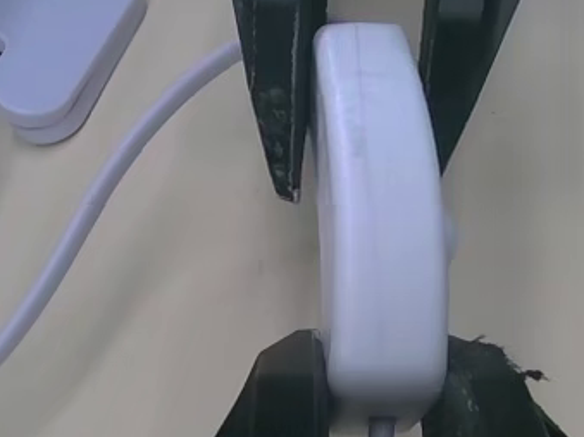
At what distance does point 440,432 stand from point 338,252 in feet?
0.084

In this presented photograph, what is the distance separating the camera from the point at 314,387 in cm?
7.6

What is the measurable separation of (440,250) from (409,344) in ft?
0.037

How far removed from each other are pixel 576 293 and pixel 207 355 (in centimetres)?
8.6

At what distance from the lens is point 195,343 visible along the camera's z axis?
0.540 ft

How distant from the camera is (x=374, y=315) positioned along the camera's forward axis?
7.4 cm

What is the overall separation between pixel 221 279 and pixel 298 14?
84 mm

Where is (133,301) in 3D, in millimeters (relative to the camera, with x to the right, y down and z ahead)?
(-41, 22, 176)

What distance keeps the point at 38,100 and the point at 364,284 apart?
0.160 metres

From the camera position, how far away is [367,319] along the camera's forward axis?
0.074 metres

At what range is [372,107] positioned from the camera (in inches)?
3.33

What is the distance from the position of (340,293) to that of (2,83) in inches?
6.50

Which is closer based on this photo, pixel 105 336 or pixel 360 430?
pixel 360 430

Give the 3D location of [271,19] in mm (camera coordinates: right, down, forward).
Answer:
(-3, -30, 106)

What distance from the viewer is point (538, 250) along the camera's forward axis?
0.514ft

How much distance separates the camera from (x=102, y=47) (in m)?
0.219

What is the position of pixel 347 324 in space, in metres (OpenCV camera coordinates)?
(0.006, 0.012, 0.074)

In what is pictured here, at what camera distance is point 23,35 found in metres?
0.215

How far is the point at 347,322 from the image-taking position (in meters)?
0.074
